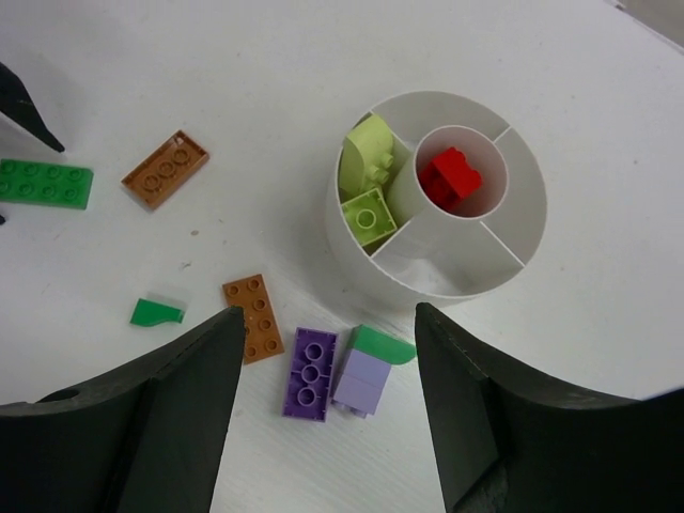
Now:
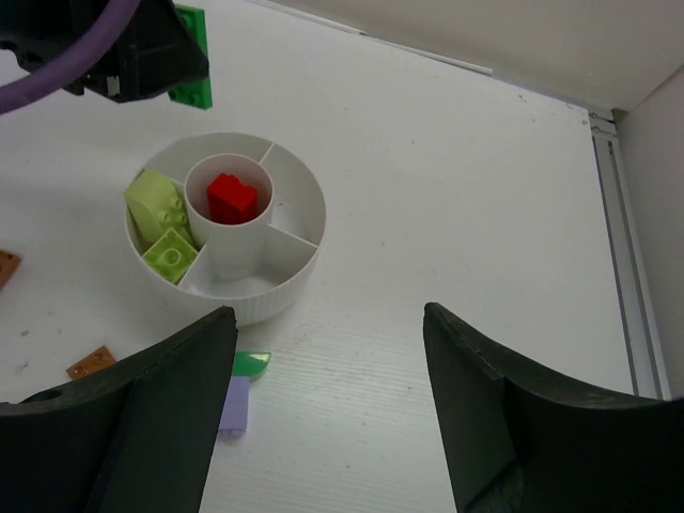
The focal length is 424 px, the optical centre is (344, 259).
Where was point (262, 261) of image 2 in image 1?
[445, 250]
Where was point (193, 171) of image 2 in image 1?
[428, 137]
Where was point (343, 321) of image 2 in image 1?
[494, 337]
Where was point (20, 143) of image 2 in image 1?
[237, 35]
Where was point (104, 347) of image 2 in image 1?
[260, 276]
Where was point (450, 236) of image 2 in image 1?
[639, 287]
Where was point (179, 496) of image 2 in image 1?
on the gripper
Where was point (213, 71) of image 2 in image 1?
[443, 9]
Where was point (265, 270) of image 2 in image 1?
[441, 259]
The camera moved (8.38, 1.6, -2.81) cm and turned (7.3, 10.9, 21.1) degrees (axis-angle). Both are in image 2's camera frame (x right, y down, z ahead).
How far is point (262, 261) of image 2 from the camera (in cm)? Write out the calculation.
Match in image 1: (445, 250)
Lens distortion: small
Corrected for the turn = (445, 250) rotated by (-7.3, -10.9, -21.1) degrees = (364, 282)
Parallax in x = 364 - 262 = 102 px
Pixels from centre = 364 - 344 = 20 px
Depth = (focal length · move right - pixels from centre · move ahead) / parallax = (424 · 8.38 - 20 · (-2.81)) / 102 = (3553.12 - (-56.2)) / 102 = 3609.32 / 102 = 35.4 cm
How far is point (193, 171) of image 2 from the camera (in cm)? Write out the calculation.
Match in image 1: (428, 137)
Lens distortion: small
Corrected for the turn = (428, 137) rotated by (-7.3, -10.9, -21.1) degrees = (309, 187)
Parallax in x = 309 - 193 = 116 px
Pixels from centre = 309 - 344 = -35 px
Depth = (focal length · move right - pixels from centre · move ahead) / parallax = (424 · 8.38 - (-35) · (-2.81)) / 116 = (3553.12 - 98.35) / 116 = 3454.77 / 116 = 29.8 cm
